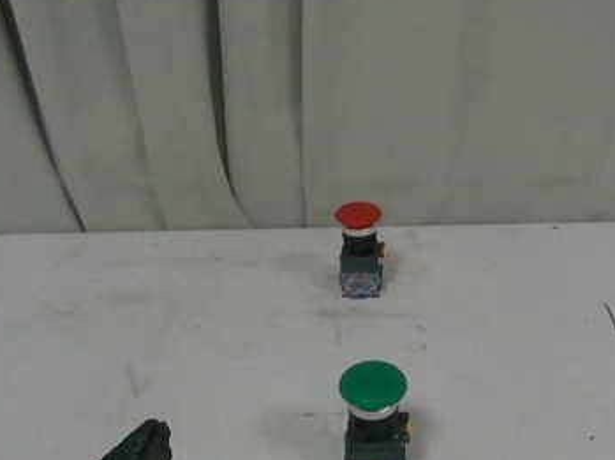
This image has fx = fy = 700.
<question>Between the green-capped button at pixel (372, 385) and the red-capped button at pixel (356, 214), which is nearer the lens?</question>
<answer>the green-capped button</answer>
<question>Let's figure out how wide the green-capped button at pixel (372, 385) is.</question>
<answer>approx. 37 millimetres</answer>
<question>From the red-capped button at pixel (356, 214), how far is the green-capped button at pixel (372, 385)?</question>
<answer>approx. 216 millimetres</answer>
